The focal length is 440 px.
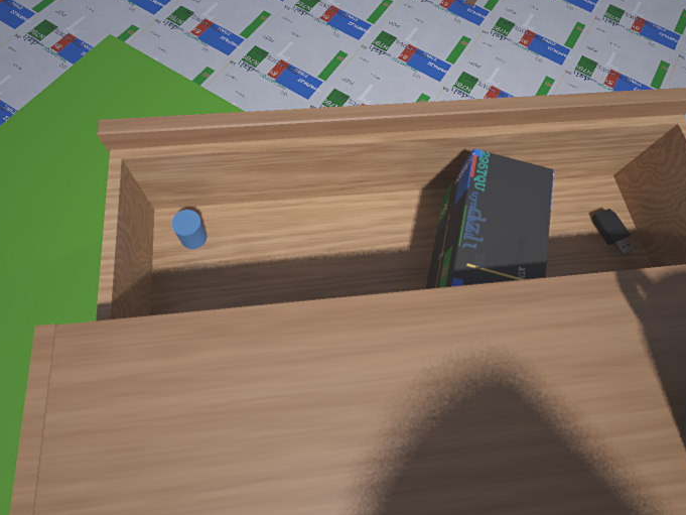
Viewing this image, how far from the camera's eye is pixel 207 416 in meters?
0.208

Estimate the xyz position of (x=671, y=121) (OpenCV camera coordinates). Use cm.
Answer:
(25.0, -10.4, 34.4)

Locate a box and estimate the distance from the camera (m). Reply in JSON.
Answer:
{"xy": [493, 223], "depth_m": 0.297}

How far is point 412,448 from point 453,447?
0.066ft

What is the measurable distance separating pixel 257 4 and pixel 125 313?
71.77 inches

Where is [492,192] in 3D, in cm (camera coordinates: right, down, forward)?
(10.2, -4.5, 30.6)

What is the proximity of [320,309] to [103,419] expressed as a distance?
0.382 ft

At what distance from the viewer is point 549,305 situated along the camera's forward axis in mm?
247

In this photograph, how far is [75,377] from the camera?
0.208 metres

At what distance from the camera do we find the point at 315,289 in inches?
13.54

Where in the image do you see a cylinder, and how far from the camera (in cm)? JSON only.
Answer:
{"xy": [189, 229], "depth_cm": 32.2}

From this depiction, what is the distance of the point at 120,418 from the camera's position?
0.204m

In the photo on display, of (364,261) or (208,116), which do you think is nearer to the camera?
(208,116)

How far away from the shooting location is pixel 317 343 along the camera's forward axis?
0.226 meters

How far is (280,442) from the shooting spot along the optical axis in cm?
20.7

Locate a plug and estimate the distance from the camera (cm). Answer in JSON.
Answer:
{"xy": [612, 231], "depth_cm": 37.9}

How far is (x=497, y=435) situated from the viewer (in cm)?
21.9

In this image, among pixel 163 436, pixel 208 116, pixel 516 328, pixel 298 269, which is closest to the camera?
pixel 163 436

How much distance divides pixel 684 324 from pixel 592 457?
0.312 ft
